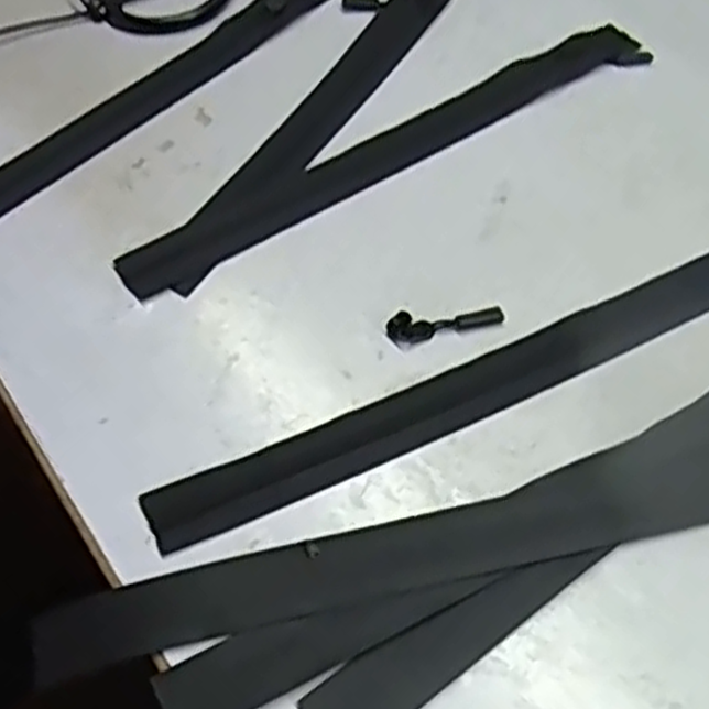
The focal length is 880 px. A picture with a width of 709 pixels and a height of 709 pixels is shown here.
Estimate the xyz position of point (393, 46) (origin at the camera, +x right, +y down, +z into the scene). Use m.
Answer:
(0.025, -0.192, 0.551)

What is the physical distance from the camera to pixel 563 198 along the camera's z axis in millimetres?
485

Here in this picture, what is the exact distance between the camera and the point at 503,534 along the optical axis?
1.229 feet

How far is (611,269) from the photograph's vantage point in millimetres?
458

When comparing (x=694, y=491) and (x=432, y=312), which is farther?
(x=432, y=312)

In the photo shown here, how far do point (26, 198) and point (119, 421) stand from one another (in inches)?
5.92

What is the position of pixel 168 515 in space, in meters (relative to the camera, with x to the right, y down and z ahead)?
(-0.080, 0.070, 0.380)

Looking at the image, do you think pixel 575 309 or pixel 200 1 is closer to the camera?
pixel 575 309

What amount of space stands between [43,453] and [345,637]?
0.161 metres

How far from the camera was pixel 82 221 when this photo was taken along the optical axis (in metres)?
0.466

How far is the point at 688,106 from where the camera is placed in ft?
1.732

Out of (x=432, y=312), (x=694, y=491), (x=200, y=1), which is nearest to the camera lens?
(x=694, y=491)

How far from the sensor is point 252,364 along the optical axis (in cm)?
42.2

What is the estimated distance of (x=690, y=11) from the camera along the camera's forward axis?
22.69 inches

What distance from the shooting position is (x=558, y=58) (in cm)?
54.7

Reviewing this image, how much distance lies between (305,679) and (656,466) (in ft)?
0.598

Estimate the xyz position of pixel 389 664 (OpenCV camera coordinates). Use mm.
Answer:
(14, 123, 346)

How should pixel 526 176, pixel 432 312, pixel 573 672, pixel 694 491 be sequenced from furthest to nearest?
1. pixel 526 176
2. pixel 432 312
3. pixel 694 491
4. pixel 573 672

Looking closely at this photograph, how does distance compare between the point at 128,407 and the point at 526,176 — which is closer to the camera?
the point at 128,407

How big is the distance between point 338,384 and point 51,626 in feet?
0.529

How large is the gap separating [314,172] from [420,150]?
6.4 cm

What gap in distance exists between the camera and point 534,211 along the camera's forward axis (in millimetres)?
479

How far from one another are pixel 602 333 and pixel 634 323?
0.70 inches
